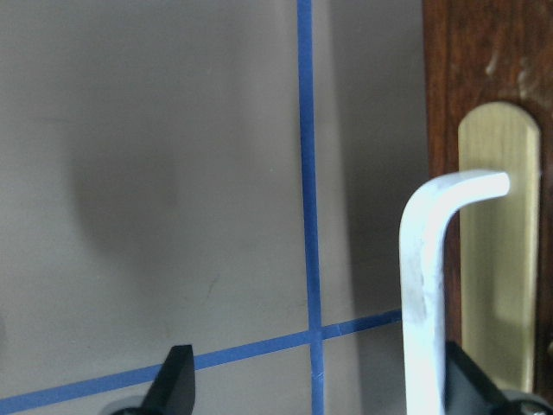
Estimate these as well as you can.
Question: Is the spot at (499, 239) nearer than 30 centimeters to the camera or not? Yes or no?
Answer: Yes.

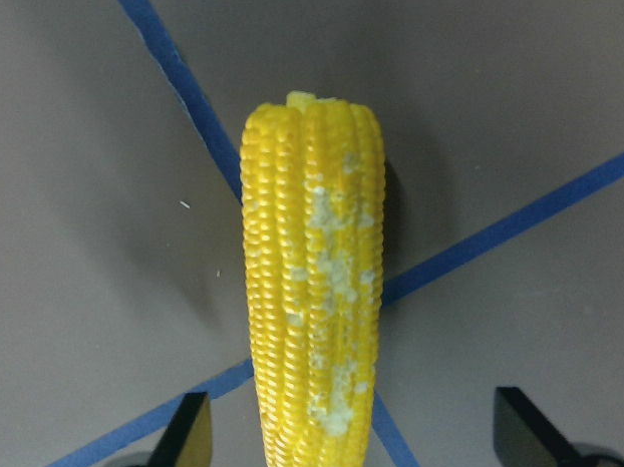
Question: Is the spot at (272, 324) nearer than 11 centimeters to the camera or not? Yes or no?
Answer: No.

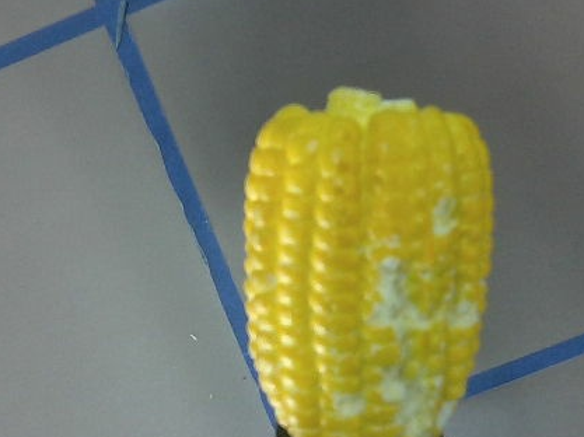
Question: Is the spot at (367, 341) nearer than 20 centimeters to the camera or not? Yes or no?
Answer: Yes.

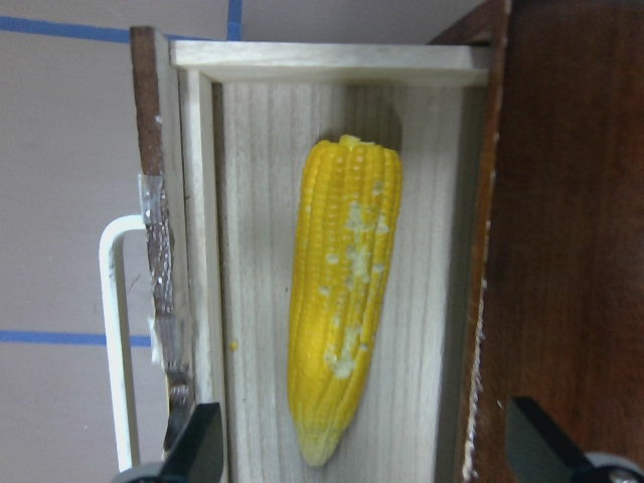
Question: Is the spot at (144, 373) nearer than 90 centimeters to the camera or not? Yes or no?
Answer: Yes.

